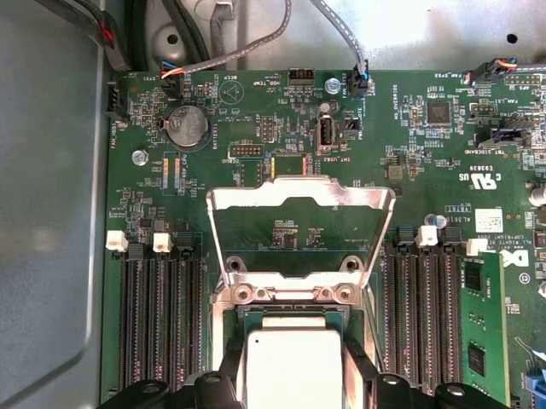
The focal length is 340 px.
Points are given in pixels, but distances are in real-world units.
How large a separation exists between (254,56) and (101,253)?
0.128m

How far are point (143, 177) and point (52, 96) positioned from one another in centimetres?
5.0

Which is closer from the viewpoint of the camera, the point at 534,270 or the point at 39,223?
the point at 39,223

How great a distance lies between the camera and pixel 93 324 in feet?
0.506

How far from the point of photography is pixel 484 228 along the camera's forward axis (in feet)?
0.526

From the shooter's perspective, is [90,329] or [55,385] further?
[90,329]

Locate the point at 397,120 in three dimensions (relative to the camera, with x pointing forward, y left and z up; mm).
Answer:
(165, -61, 43)

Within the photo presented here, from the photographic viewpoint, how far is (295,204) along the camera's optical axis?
0.163 metres

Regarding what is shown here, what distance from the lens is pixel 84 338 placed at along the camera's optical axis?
0.149 metres

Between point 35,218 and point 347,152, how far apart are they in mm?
133

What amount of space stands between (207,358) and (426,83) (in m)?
0.169

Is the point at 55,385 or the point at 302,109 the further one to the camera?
the point at 302,109

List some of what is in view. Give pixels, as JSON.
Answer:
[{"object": "cpu cover", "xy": [299, 192]}]

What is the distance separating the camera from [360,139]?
0.164 m

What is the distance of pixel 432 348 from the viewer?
15.3cm

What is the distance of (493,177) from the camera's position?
0.162 m

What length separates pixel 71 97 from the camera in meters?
0.140

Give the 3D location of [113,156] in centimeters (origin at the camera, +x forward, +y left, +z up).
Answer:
(16.5, 7.8, 2.6)
